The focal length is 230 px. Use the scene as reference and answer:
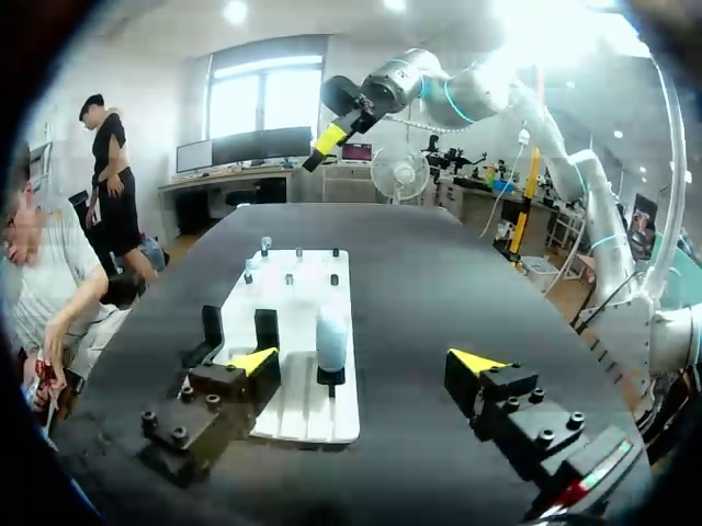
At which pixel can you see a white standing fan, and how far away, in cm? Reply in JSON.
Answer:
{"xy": [399, 174], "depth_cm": 105.5}

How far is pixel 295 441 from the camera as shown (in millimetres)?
128

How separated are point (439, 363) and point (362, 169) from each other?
2176 millimetres

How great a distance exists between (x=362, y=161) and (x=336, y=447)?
2377 millimetres

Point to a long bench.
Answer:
[219, 181]

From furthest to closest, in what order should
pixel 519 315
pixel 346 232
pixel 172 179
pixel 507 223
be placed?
1. pixel 172 179
2. pixel 507 223
3. pixel 346 232
4. pixel 519 315

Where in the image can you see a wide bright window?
[258, 98]

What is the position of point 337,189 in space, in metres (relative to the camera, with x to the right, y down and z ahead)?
(-0.240, -0.790, 2.208)

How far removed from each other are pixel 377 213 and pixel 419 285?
364mm

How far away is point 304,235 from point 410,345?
12.80 inches

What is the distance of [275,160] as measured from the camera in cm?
216.9

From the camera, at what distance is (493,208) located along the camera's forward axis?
1.414 m

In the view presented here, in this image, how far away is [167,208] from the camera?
1961mm

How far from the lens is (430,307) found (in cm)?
27.8

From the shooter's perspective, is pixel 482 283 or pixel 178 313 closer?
pixel 178 313

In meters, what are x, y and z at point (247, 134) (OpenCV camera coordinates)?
(-1.220, -1.434, 1.949)

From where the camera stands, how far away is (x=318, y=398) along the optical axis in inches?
6.25

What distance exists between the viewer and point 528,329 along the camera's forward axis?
0.238 m

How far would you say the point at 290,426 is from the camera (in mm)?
133

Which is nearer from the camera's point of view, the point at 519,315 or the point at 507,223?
the point at 519,315
